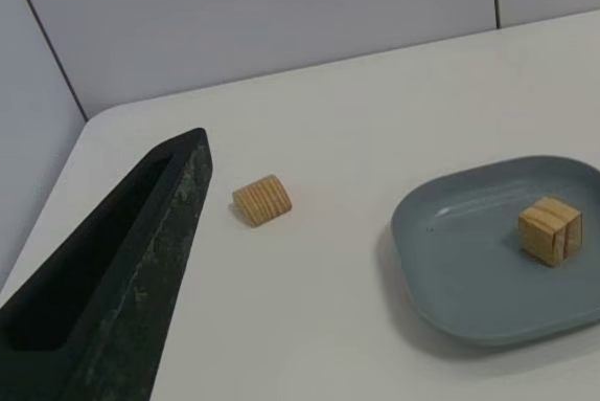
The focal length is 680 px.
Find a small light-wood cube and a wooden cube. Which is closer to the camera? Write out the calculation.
Small light-wood cube: pixel (548, 221), depth: about 36.9 cm
Wooden cube: pixel (263, 198), depth: about 45.8 cm
Depths: 36.9 < 45.8
Closer: small light-wood cube
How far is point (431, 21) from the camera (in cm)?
62.6
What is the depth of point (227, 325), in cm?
38.7
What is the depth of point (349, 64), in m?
0.634
